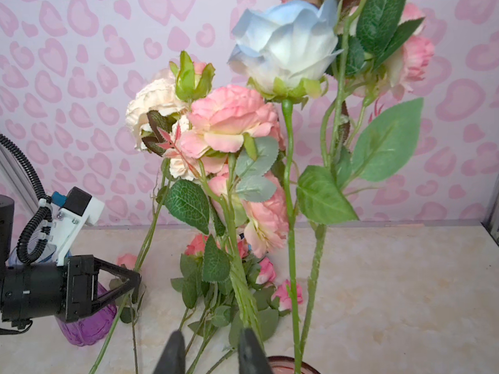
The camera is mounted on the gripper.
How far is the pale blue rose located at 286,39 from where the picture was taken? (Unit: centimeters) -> Its depth is about 17.2 centimeters.
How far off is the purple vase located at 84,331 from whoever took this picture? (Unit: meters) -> Close to 0.533 meters.
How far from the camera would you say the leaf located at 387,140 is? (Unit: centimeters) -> 17.7 centimeters or so.
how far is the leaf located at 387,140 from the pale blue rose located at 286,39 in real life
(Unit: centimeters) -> Around 8.7 centimeters, point to point.
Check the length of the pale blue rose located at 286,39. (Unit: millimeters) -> close to 65 millimeters
